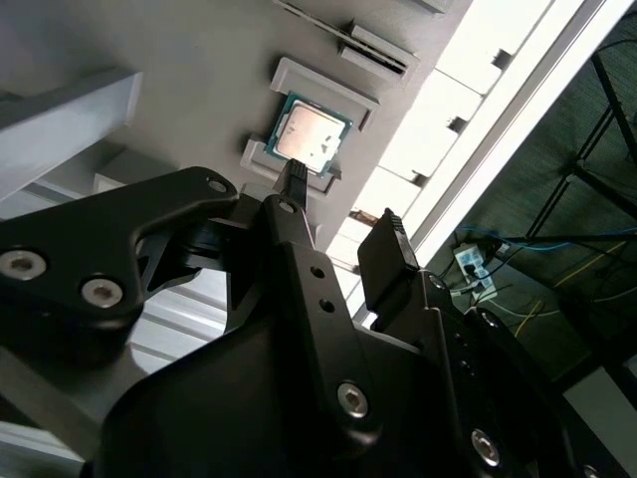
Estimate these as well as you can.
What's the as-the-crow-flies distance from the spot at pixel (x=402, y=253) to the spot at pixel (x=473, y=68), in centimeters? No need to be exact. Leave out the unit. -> 14
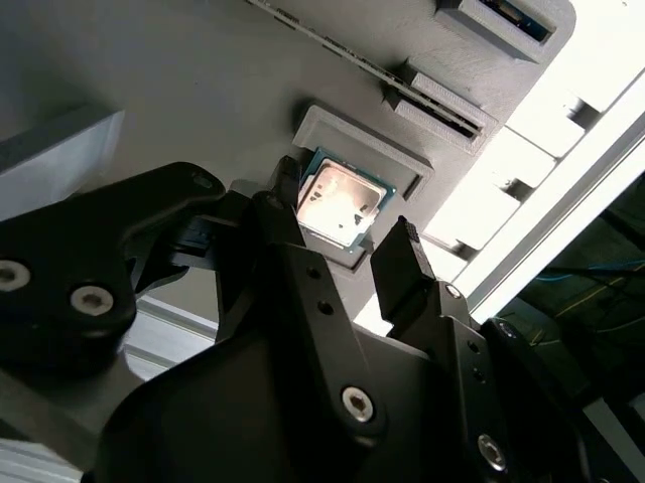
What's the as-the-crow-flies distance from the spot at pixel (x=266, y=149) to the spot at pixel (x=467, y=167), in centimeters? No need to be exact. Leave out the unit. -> 9
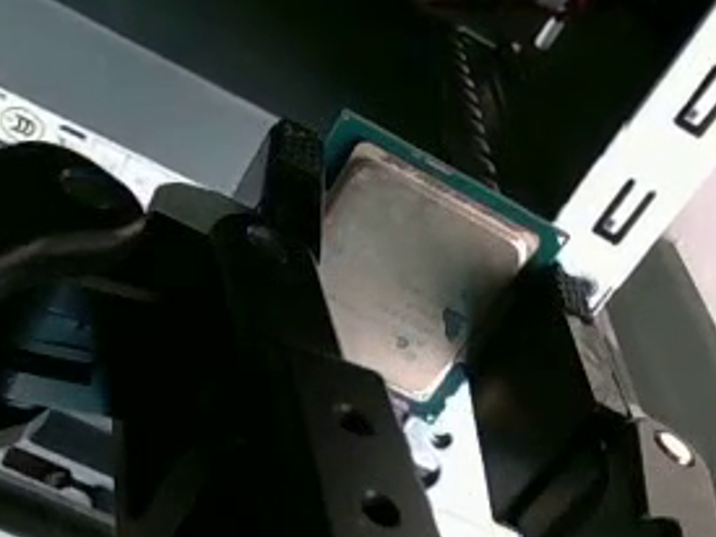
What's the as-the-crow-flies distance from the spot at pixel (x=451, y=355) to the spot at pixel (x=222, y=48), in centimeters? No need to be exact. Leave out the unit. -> 8
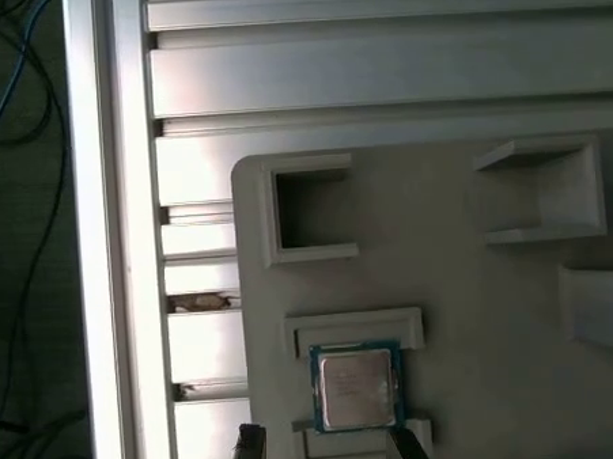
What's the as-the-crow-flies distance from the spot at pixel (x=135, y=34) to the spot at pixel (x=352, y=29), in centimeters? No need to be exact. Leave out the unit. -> 10
